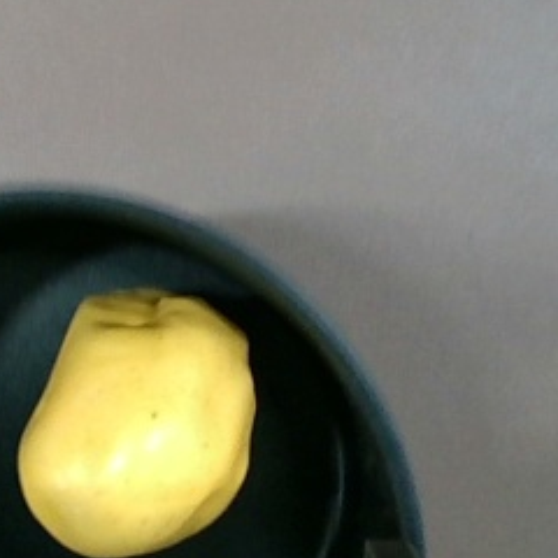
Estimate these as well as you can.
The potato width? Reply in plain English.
I'd put it at 2.2 in.
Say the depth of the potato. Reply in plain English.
I'd say 8.3 in.
